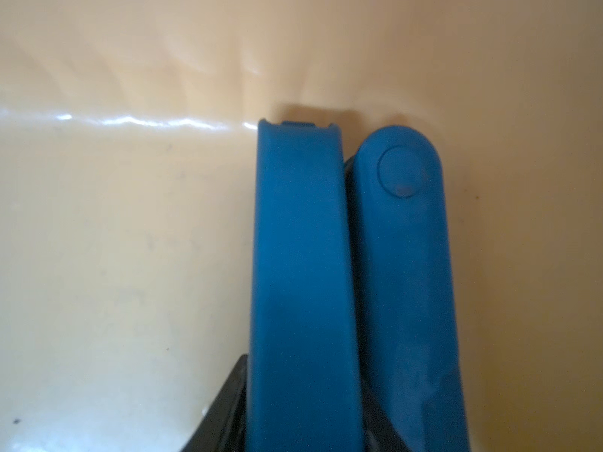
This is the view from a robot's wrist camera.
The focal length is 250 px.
What distance is there between the surface at (595, 376) and the surface at (381, 282) (centimeters)? Answer in a sentence. That's roughly 12.1 centimeters.
Estimate the camera's range to the surface at (126, 289). Report lengths in centimeters. Tell me briefly. 9.1 centimeters.
how far is the surface at (126, 289) from the surface at (397, 238) in real life
Report lengths in centimeters. Tell me briefly. Looks like 9.6 centimeters.
Would you say the surface at (397, 238) sits under 5 centimeters away from the camera? Reply YES or NO. NO.
Is the surface at (595, 376) less than 20 centimeters out from the lens? Reply YES or NO. YES.
Depth estimate for the surface at (354, 184), please. Report lengths in centimeters. Tell me briefly. 8.3 centimeters or so.
